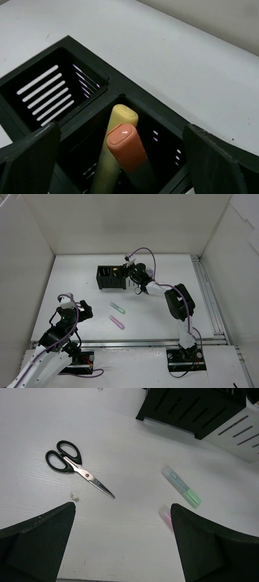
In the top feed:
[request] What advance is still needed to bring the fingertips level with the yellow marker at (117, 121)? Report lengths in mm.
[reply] 29 mm
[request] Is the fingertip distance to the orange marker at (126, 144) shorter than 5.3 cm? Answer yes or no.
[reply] yes
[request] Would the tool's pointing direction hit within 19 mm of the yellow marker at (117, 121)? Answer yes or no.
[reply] no
